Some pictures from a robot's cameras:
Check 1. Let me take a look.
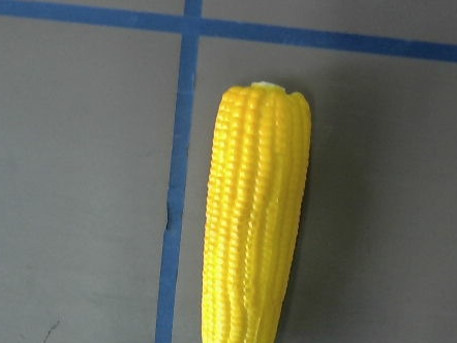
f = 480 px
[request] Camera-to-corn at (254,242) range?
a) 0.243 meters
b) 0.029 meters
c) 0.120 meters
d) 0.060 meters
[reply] a) 0.243 meters
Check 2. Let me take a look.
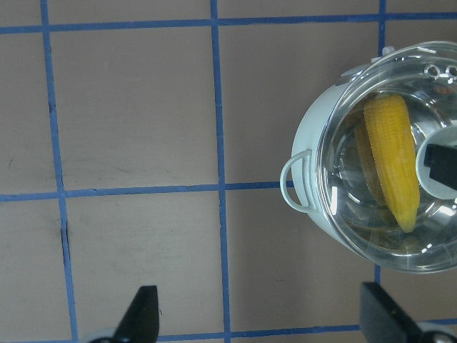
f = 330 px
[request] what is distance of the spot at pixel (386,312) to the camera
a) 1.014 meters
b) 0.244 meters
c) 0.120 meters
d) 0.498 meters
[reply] c) 0.120 meters
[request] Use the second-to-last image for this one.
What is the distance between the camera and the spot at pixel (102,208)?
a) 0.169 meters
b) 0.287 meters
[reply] b) 0.287 meters
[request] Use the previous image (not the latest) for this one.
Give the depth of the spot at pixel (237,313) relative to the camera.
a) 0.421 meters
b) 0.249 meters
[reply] b) 0.249 meters
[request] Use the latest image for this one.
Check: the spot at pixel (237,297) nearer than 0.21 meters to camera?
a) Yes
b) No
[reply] b) No
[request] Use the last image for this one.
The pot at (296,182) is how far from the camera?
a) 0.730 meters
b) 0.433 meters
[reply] b) 0.433 meters
